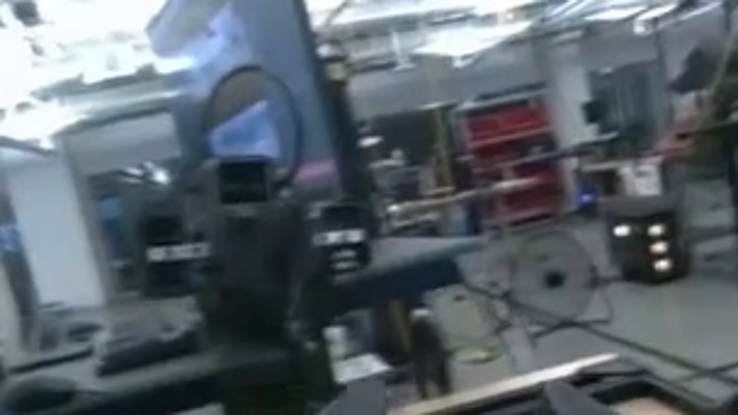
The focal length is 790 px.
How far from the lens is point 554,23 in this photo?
5843mm

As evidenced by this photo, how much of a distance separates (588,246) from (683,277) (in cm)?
67.9

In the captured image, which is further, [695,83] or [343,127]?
[695,83]

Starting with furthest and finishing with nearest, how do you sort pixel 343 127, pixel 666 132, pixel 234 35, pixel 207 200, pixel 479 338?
pixel 666 132, pixel 479 338, pixel 234 35, pixel 343 127, pixel 207 200

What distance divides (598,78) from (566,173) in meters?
0.734

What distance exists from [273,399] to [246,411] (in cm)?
3.2

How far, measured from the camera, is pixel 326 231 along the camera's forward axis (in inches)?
25.77

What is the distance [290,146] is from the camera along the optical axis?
3.851 feet

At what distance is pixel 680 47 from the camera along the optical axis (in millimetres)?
5643

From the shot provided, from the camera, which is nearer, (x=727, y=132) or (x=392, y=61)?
(x=727, y=132)

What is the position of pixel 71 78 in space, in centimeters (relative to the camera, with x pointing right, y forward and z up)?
(-190.3, 517.6, 81.5)

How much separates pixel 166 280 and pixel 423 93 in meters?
5.221

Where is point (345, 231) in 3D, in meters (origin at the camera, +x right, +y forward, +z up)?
(-0.019, 0.667, -0.021)

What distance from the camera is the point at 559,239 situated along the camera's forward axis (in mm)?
5429

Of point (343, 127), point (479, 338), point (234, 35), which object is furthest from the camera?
point (479, 338)

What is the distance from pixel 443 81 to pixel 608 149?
128.1 centimetres

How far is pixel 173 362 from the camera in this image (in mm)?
1172

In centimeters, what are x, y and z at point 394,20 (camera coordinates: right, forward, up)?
(18.4, 573.3, 131.6)

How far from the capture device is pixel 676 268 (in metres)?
5.173

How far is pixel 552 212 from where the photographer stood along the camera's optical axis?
18.466ft

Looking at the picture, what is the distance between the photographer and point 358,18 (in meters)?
5.700

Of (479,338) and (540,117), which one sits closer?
(479,338)

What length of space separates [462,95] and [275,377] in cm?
512.6
